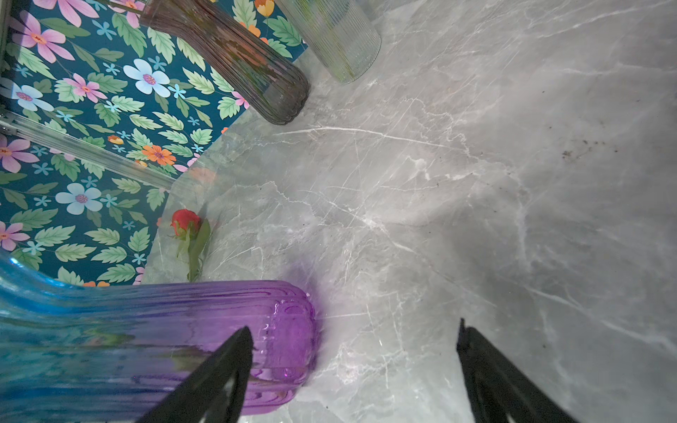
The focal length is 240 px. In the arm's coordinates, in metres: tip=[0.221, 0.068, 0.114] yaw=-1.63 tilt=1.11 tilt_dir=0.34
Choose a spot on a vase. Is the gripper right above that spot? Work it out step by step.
Vase: at (262, 75)
Where the gripper would land: (444, 340)
Offset right in the image: about -0.182 m
Offset up in the image: about 0.340 m
Image right, in the arm's axes = (cos(yaw), sin(yaw)) = (cos(-1.63), sin(-1.63)) = (-0.059, -0.998)
Image up, in the arm's axes = (-sin(yaw), cos(yaw)) = (0.998, -0.059)
Move = offset right * image right + offset up * image up = -0.182 * (-0.059, -0.998) + 0.340 * (0.998, -0.059) = (0.350, 0.162) m
Target = tip + move = (0.221, 0.068) + (0.350, 0.162) = (0.571, 0.230) m
Length of the move = sqrt(0.350^2 + 0.162^2) = 0.386 m
Lined up (within 0.02 m)? 0.386 >= 0.02, so no
